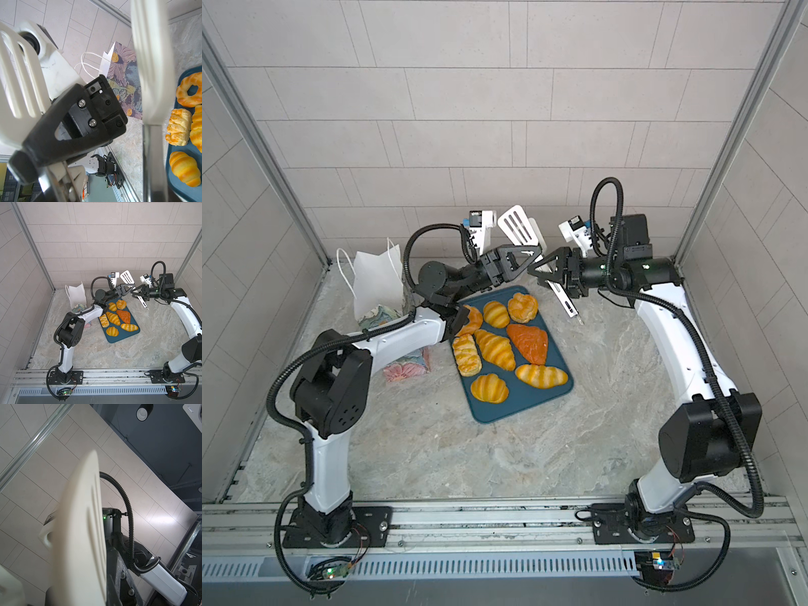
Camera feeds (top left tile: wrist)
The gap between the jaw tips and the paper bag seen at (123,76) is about 33.3 cm.
